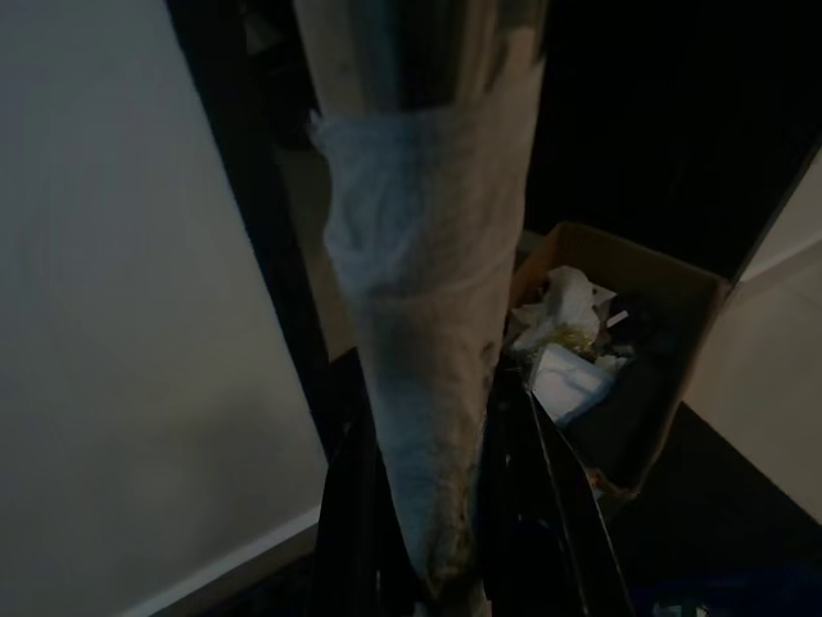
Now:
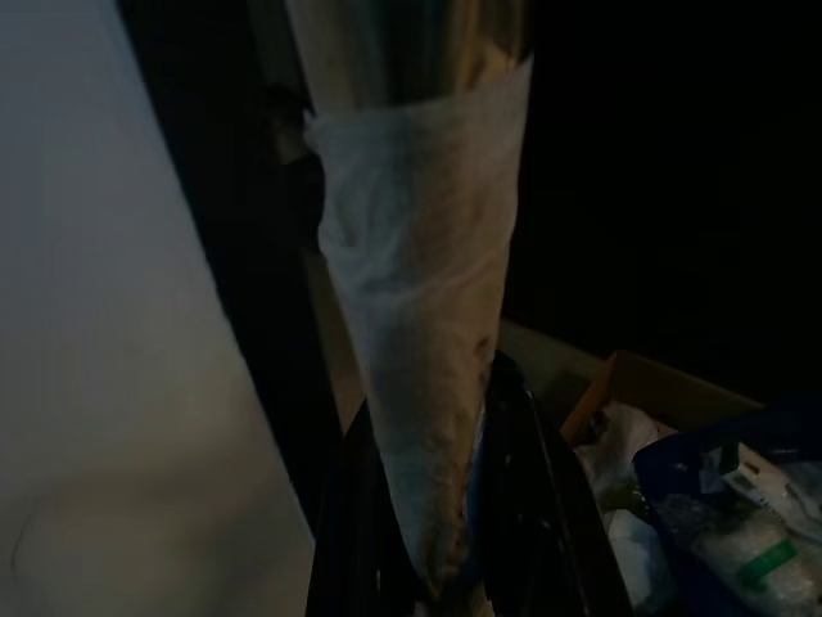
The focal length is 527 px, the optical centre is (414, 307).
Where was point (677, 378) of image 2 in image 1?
[613, 245]
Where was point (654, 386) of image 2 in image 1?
[594, 254]
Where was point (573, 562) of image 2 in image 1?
on the gripper
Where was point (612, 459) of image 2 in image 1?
[551, 312]
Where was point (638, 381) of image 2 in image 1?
[581, 250]
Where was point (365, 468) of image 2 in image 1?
on the gripper
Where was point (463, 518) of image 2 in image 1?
on the gripper
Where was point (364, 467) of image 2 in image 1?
on the gripper
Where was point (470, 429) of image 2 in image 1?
on the gripper
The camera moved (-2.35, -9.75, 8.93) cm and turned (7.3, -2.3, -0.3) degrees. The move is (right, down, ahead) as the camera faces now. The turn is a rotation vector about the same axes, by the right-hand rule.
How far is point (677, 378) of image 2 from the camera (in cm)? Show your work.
Same point in image 1: (613, 245)
Lens distortion: small
Corrected for the turn = (613, 245) rotated by (-7.3, 2.3, 0.3) degrees = (636, 313)
Shift in y = 313 - 378 = -65 px
Pixels from centre = 313 - 307 = 6 px
Depth = (focal length * move down - pixels from centre * move ahead) / shift = (527 * (-9.75) - 6 * 8.93) / (-65) = (-5138.25 - 53.58) / (-65) = -5191.83 / (-65) = 79.9 cm
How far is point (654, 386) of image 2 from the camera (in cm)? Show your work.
Same point in image 1: (594, 254)
Lens distortion: small
Corrected for the turn = (594, 254) rotated by (-7.3, 2.3, 0.3) degrees = (617, 322)
Shift in y = 322 - 386 = -64 px
Pixels from centre = 322 - 307 = 15 px
Depth = (focal length * move down - pixels from centre * move ahead) / shift = (527 * (-9.75) - 15 * 8.93) / (-64) = (-5138.25 - 133.95) / (-64) = -5272.2 / (-64) = 82.4 cm
